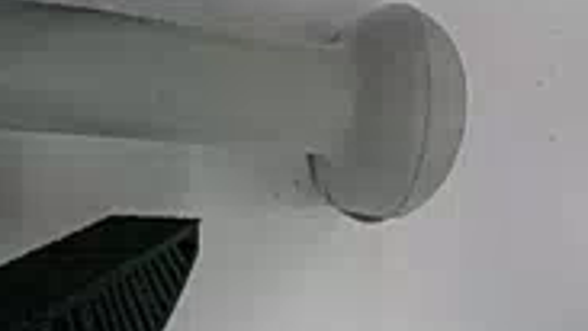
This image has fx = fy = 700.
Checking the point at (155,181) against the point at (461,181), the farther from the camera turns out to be the point at (461,181).
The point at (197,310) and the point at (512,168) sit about 16.9 cm from each other.
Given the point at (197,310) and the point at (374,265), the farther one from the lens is the point at (374,265).
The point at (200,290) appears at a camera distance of 24.3 cm.
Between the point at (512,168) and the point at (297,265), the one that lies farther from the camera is the point at (512,168).
